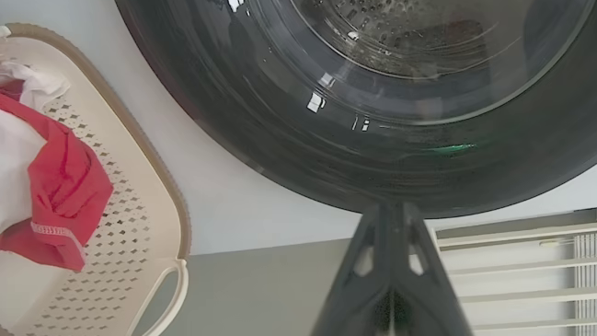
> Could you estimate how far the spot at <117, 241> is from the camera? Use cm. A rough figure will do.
Somewhere near 62 cm.
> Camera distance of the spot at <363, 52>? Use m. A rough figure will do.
Approximately 0.47 m.
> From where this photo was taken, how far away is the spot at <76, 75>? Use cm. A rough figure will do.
Close to 49 cm.
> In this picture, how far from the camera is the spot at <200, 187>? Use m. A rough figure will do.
0.58 m or so.
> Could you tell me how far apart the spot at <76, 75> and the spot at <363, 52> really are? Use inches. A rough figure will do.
Roughly 11 in in a straight line.
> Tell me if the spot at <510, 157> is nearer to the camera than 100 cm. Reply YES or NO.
YES
